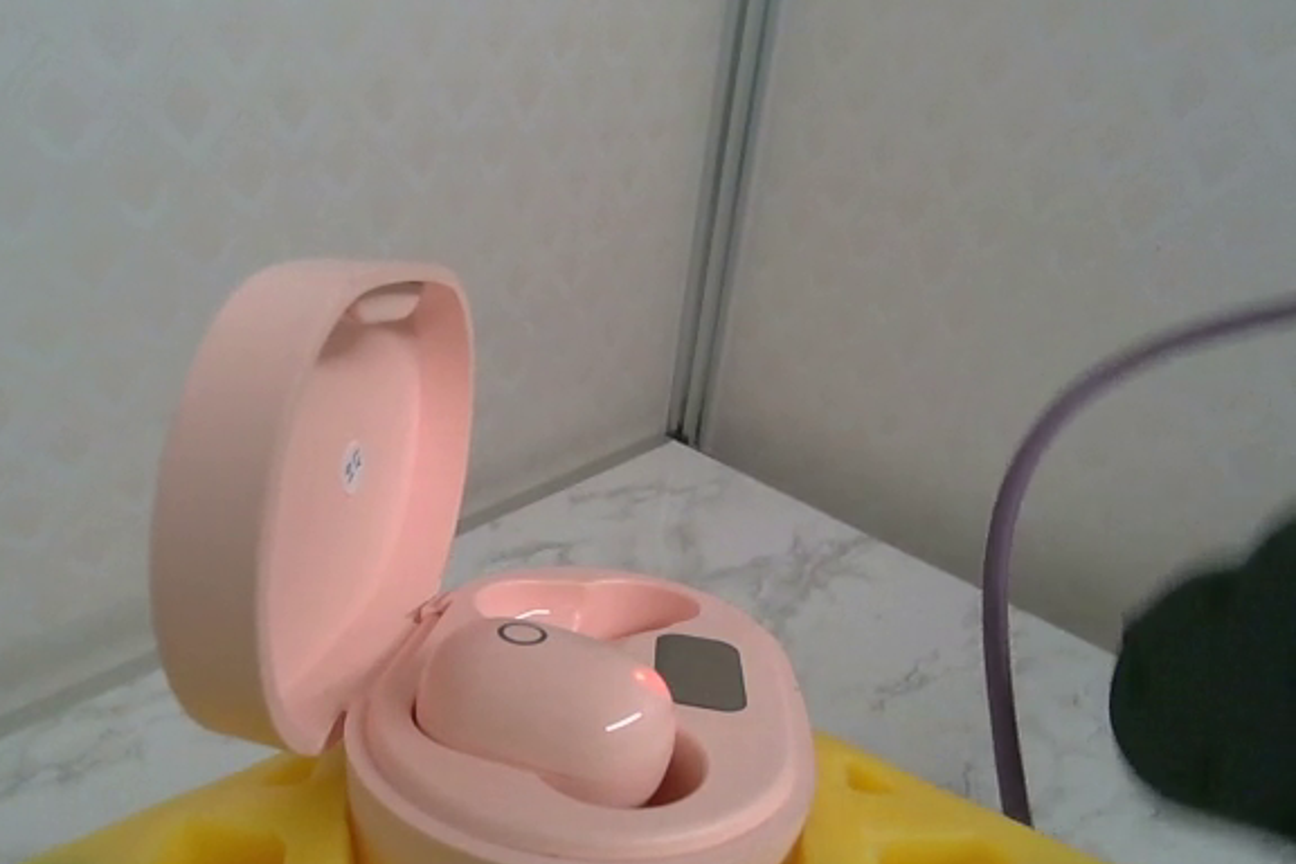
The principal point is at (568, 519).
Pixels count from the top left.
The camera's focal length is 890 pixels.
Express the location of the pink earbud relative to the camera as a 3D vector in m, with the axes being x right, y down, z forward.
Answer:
(-0.002, 0.014, 0.069)
